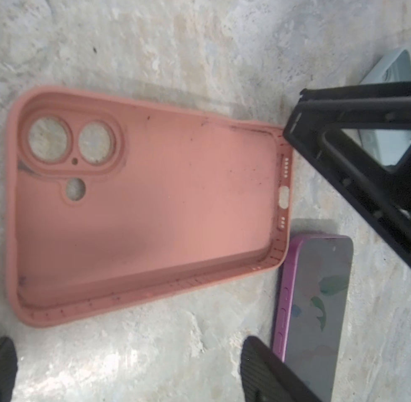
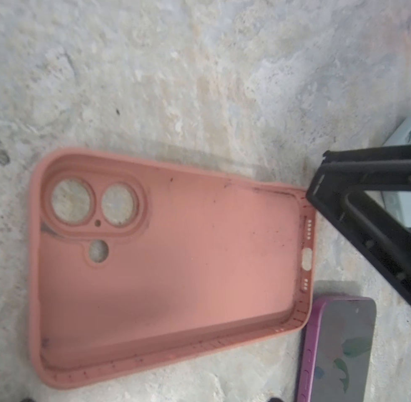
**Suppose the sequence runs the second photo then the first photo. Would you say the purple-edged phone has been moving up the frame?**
yes

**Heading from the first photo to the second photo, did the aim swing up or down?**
up

